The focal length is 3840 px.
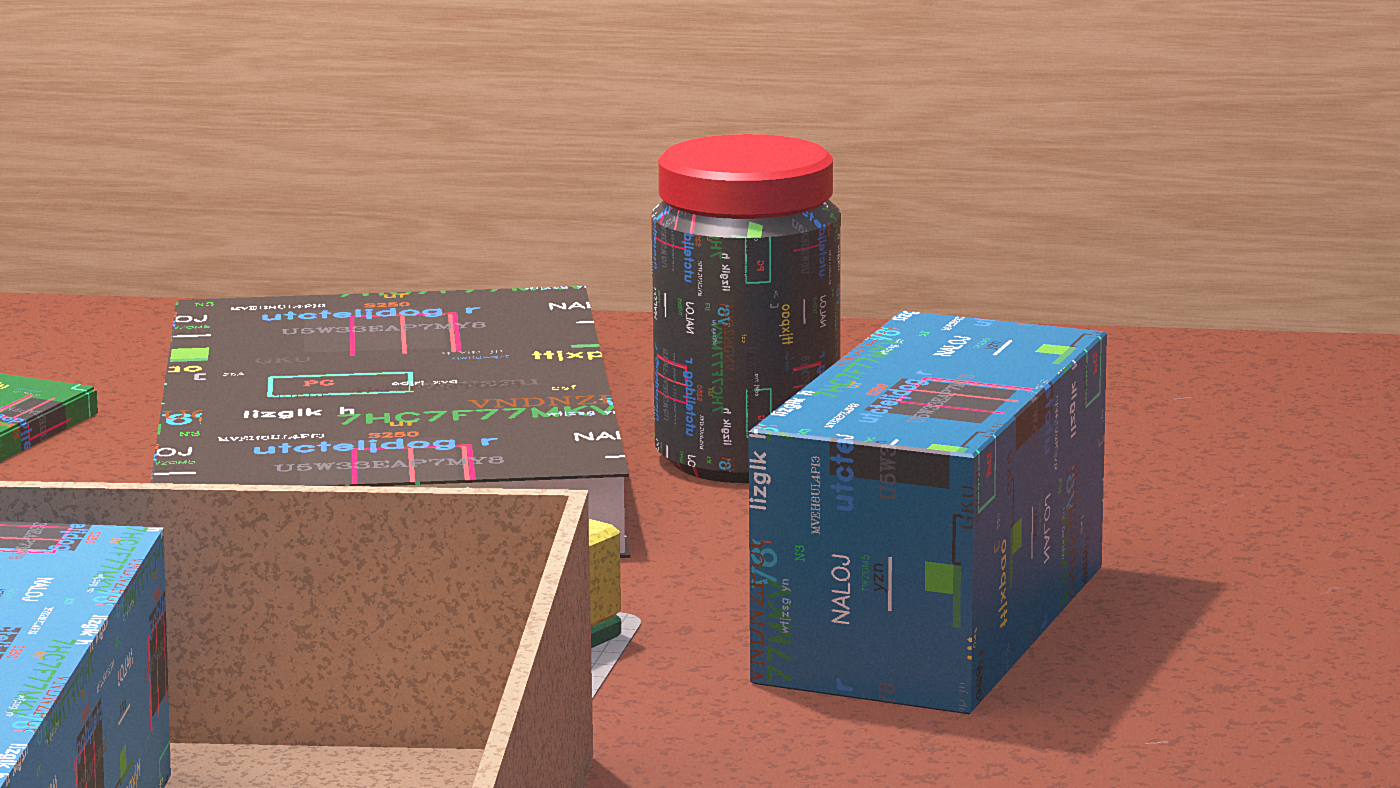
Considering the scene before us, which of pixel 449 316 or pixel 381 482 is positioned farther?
pixel 449 316

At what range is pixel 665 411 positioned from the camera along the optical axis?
1249 millimetres

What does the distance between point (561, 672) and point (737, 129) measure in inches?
24.42

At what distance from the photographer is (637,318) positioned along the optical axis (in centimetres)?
143.0

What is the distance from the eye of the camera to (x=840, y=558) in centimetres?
105.6

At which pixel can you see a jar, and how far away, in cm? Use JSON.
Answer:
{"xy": [739, 292], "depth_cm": 122.1}

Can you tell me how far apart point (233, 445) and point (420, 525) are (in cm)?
20.7

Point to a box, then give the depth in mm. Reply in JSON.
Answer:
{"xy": [926, 509], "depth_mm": 1042}

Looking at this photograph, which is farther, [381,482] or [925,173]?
[925,173]

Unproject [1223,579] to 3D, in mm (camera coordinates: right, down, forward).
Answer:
(157, 56, 1156)

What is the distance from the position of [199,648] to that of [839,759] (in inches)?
6.81

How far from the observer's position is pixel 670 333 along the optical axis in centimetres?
123.8

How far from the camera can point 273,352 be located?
129.8 centimetres

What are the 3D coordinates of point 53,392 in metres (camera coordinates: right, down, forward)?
(-0.221, -0.001, 1.314)

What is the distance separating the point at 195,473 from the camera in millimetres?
1176

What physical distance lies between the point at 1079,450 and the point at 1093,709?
9.9cm

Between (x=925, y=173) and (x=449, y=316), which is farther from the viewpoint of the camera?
(x=925, y=173)

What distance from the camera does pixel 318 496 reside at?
1.01 meters

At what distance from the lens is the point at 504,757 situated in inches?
32.99
